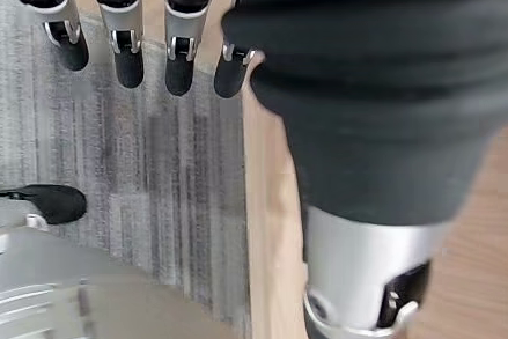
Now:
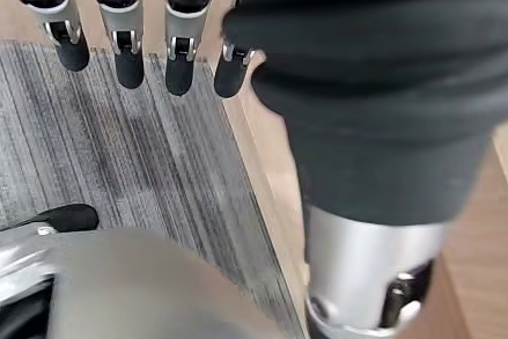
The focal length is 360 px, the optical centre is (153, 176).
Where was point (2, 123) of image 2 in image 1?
[15, 79]
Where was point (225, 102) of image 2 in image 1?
[247, 126]
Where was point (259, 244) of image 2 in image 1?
[236, 278]
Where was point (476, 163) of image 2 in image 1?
on the gripper
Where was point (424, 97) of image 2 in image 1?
on the gripper
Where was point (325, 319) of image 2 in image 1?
on the gripper
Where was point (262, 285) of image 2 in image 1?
[226, 318]
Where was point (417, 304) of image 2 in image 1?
on the gripper
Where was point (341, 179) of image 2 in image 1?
on the gripper
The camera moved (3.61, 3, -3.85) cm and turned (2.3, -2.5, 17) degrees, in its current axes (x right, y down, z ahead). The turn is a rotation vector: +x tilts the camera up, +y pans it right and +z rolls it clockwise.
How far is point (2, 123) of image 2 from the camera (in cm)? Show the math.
Match in image 1: (15, 79)
Lens distortion: small
Without the rotation = (15, 79) rotated by (-2.3, 2.5, -17) degrees = (14, 137)
Disparity in y = 137 - 123 = 14 px
Pixels from centre = 137 - 176 = -39 px
Depth = (focal length * move down - pixels from centre * move ahead) / disparity = (360 * 3 - (-39) * (-3.85)) / 14 = (1080 - 150.15) / 14 = 929.85 / 14 = 66.4 cm
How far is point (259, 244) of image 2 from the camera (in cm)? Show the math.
Match in image 1: (236, 278)
Lens distortion: small
Without the rotation = (236, 278) rotated by (-2.3, 2.5, -17) degrees = (283, 263)
Disparity in x = 283 - 259 = 24 px
Pixels from centre = 283 - 153 = 130 px
Depth = (focal length * move right - pixels from centre * move ahead) / disparity = (360 * 3.61 - 130 * (-3.85)) / 24 = (1299.6 - (-500.5)) / 24 = 1800.1 / 24 = 75.0 cm
